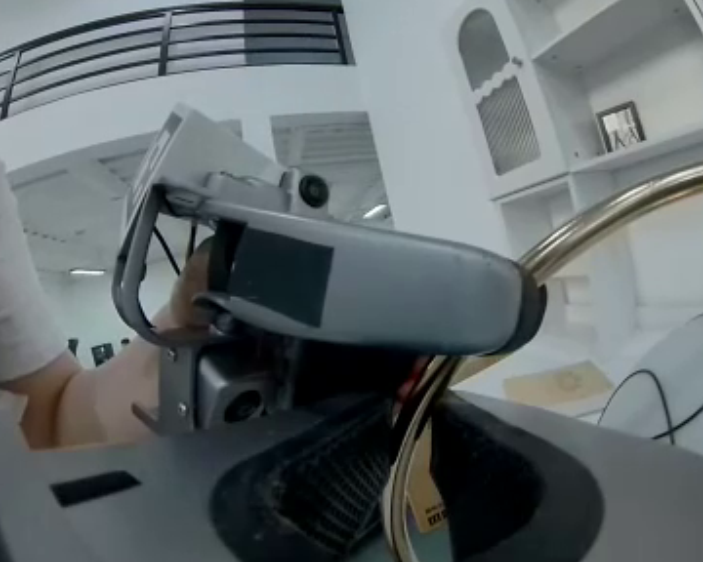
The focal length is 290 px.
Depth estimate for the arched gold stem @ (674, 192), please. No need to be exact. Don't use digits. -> Five centimetres.
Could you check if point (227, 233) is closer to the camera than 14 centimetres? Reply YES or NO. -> YES.
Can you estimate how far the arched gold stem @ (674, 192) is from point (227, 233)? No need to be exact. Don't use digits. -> Fourteen centimetres.
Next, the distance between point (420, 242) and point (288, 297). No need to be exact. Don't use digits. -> Four centimetres.
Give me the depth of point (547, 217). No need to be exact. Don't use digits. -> Eighty-six centimetres.
